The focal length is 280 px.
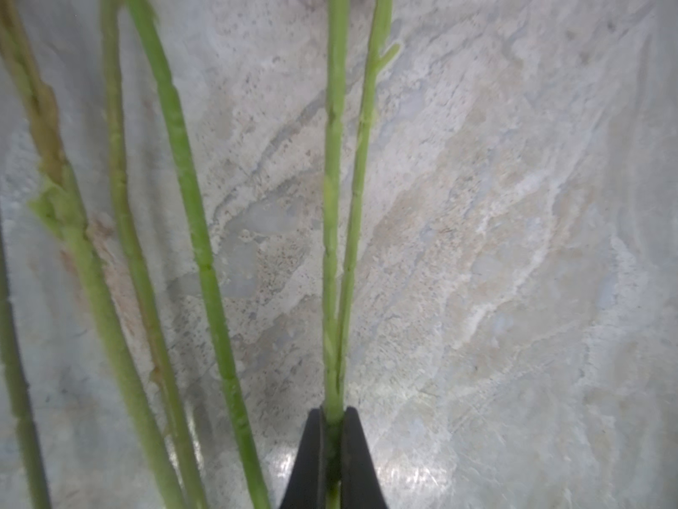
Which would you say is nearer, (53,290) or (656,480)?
(53,290)

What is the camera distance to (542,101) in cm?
14.8

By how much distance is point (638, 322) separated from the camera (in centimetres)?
15.6

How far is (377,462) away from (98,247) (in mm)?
135

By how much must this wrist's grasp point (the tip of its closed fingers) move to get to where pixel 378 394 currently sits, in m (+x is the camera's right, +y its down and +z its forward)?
(0.020, 0.003, 0.028)

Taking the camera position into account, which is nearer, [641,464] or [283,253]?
[283,253]

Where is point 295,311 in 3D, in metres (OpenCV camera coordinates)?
(-0.018, 0.022, 0.115)

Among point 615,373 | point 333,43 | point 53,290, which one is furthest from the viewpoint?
point 615,373

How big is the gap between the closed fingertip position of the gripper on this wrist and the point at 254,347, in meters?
0.039

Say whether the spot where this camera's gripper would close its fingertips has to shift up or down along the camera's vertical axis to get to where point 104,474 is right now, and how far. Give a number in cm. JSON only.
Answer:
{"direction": "down", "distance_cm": 2.0}

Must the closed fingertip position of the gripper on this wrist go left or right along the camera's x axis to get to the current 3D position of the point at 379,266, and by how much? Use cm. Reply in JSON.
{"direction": "right", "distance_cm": 2.1}

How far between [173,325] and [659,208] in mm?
251

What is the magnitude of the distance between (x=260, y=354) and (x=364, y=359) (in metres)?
0.043

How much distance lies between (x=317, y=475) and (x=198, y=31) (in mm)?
146

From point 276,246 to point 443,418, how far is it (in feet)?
0.337

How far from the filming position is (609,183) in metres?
0.156

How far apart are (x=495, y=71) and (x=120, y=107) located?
16.4 cm

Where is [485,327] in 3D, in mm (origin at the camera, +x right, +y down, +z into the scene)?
(69, 32, 135)

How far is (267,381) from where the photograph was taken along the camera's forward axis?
0.111m

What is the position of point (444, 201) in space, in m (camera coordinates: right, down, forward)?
(0.048, -0.023, 0.133)

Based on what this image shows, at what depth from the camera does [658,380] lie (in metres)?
0.158

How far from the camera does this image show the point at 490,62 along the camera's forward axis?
14.2 cm

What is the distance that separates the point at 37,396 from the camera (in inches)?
3.67

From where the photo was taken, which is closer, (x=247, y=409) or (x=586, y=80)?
(x=247, y=409)

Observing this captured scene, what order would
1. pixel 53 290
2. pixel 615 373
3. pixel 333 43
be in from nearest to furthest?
pixel 53 290 → pixel 333 43 → pixel 615 373

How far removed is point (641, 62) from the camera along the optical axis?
0.540 feet

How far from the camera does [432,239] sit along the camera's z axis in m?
0.131
